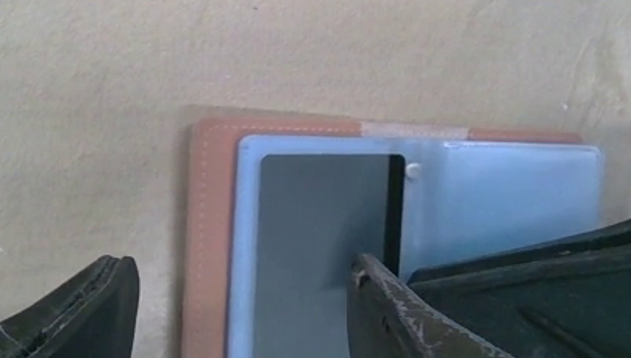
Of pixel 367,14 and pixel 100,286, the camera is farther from pixel 367,14.
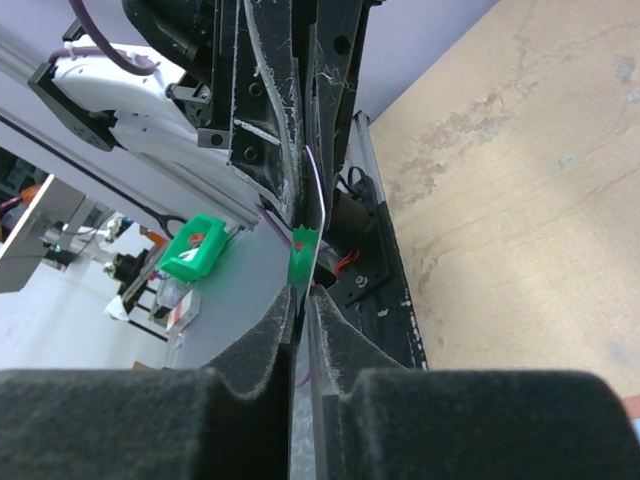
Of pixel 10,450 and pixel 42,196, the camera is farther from pixel 42,196.
